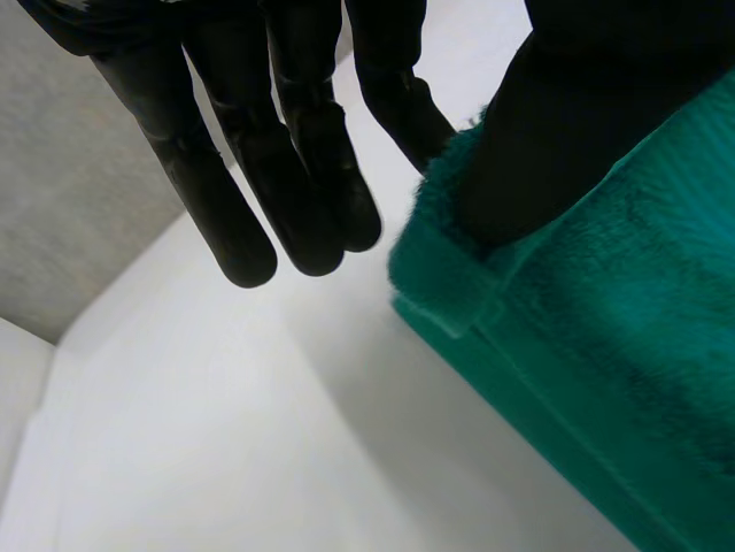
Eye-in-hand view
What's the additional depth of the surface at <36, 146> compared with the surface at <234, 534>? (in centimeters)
30.3 centimetres
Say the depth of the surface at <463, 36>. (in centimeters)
40.1 centimetres
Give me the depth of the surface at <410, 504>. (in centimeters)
16.2 centimetres
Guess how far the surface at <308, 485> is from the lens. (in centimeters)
19.1 centimetres
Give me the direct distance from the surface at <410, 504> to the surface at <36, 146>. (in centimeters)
56.4 centimetres
